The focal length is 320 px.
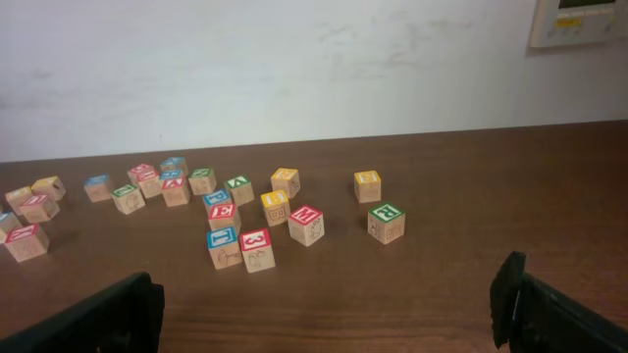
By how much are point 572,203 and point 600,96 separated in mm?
321

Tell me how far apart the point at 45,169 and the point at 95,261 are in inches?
15.58

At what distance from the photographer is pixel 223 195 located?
0.416m

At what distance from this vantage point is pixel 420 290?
295mm

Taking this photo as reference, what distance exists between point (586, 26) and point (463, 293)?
0.499m

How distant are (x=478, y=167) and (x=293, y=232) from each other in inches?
12.06

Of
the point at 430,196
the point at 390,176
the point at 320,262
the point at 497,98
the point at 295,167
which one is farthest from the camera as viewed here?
the point at 497,98

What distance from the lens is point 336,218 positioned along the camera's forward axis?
15.91 inches

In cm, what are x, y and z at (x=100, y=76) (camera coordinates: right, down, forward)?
(-39.3, -18.4, 58.8)

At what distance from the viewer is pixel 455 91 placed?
570mm

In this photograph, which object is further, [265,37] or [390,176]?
[265,37]

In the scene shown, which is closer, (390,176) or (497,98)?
(390,176)

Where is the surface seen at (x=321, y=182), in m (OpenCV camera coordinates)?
(0.015, 0.011, 0.484)

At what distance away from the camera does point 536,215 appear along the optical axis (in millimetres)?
372

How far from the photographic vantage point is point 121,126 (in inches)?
25.06

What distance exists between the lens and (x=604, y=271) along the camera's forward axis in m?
0.295

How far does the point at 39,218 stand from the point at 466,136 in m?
0.705

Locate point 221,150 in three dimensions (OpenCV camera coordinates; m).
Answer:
(-0.179, -0.050, 0.633)

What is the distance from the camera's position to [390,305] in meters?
0.285

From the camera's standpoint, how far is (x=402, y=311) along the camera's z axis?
0.913ft

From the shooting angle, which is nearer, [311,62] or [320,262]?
[320,262]

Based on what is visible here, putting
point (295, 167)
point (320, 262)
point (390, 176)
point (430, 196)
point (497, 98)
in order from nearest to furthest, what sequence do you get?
point (320, 262)
point (430, 196)
point (390, 176)
point (295, 167)
point (497, 98)

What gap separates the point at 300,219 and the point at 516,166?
346 millimetres
